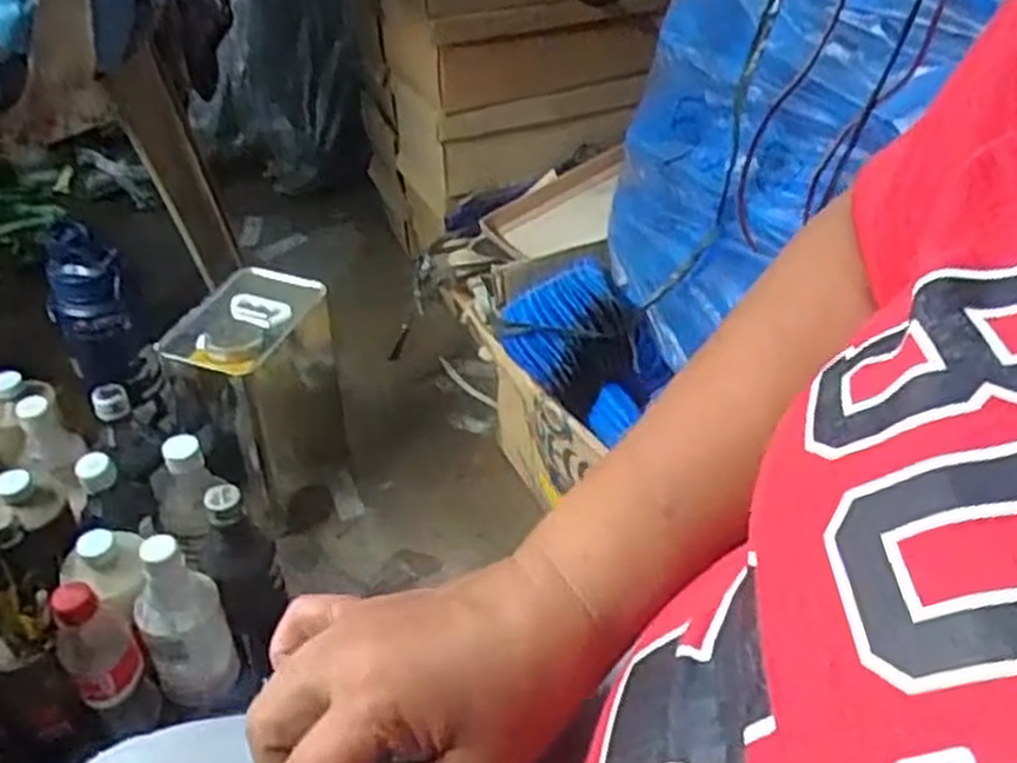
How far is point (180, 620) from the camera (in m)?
0.737
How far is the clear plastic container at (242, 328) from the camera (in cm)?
88.8
